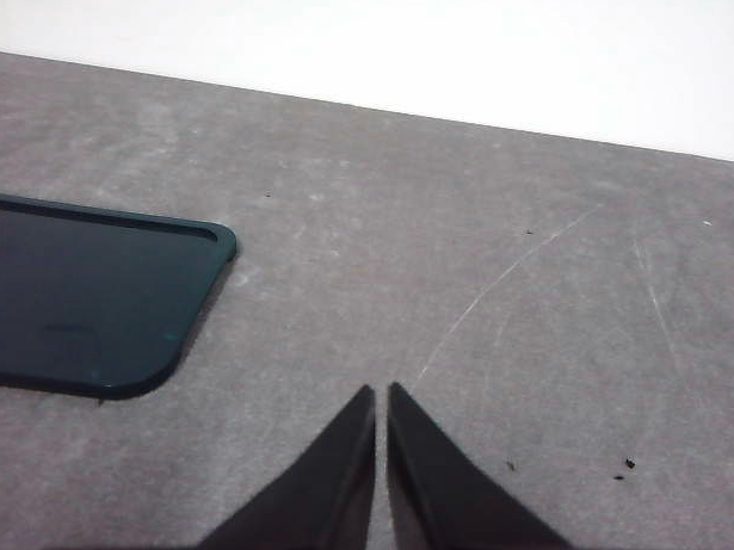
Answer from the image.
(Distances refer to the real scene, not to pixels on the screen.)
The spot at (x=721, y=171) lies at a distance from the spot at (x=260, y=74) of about 581 millimetres.
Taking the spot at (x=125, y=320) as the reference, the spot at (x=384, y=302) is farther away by 49 millimetres.
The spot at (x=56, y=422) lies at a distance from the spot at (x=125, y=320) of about 69 millimetres.
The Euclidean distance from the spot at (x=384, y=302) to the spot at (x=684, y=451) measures 184 millimetres.
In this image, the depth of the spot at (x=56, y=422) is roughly 244 millimetres.
